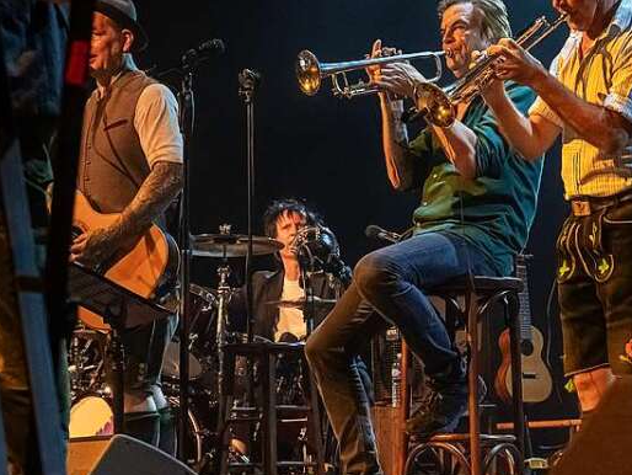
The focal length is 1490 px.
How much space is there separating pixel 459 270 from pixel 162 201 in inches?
40.9

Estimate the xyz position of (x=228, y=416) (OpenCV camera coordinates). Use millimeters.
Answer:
(-362, 737, 6137)

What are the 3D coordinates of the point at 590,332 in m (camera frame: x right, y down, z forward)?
(0.76, 0.26, 4.08)

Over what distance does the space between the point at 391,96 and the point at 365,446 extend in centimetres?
129

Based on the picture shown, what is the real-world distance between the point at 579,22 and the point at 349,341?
1.61 m

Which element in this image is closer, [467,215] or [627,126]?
[627,126]

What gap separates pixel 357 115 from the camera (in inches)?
410

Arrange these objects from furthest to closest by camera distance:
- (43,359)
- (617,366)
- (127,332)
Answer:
1. (127,332)
2. (617,366)
3. (43,359)

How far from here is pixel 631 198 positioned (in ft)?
13.1

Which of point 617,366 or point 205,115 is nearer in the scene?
point 617,366

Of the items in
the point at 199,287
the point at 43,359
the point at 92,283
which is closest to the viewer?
the point at 43,359

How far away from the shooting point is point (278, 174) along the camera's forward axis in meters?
10.4

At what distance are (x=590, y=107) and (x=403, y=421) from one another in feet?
5.14

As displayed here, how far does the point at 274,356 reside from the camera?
6127 mm

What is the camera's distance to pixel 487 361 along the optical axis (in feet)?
23.2

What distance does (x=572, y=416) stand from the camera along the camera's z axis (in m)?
9.95

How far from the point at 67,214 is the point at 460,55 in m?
3.40

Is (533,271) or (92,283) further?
(533,271)

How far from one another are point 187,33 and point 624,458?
8162 mm

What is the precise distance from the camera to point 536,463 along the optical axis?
684 centimetres

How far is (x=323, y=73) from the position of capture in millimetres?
6001

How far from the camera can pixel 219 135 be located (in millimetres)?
10317

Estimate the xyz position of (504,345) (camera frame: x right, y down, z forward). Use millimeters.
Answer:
(1116, 636, 8739)
